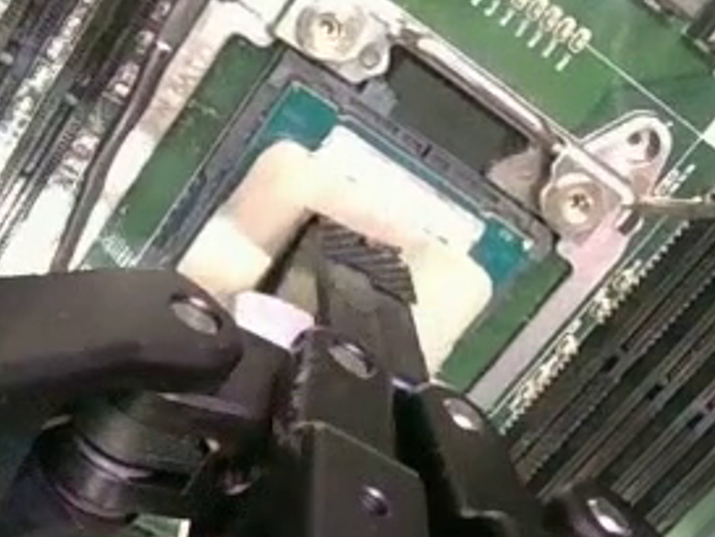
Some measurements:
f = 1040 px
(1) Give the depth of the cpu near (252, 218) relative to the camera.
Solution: Looking through the camera, the cpu near (252, 218) is about 153 millimetres away.
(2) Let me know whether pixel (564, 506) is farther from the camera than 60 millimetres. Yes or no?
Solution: yes
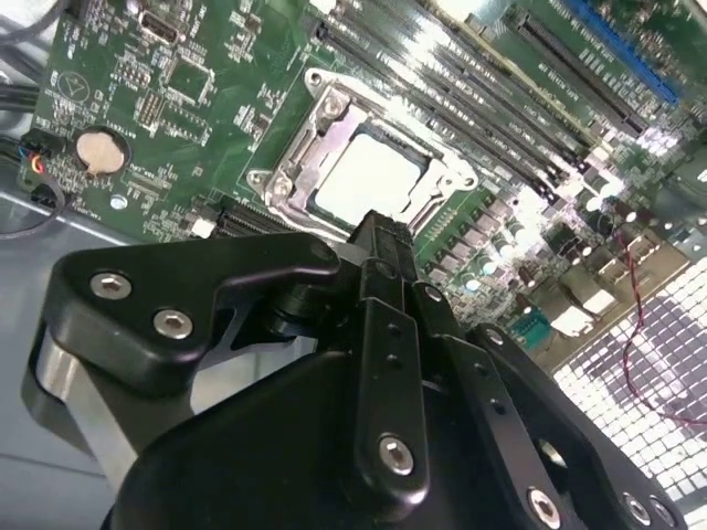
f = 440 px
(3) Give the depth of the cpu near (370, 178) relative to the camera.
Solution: Looking through the camera, the cpu near (370, 178) is about 217 millimetres away.
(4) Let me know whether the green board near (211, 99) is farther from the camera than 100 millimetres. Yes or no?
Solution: yes
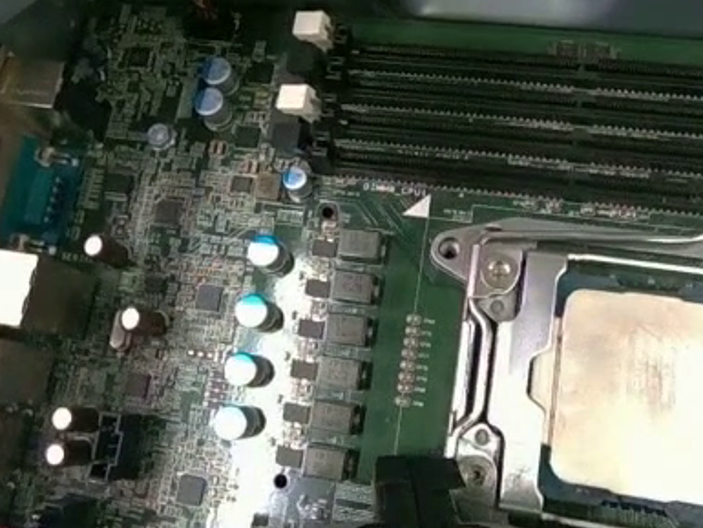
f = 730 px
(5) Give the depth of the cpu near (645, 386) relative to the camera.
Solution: Looking through the camera, the cpu near (645, 386) is about 161 millimetres away.
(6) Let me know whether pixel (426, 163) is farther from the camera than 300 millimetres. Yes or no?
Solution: no
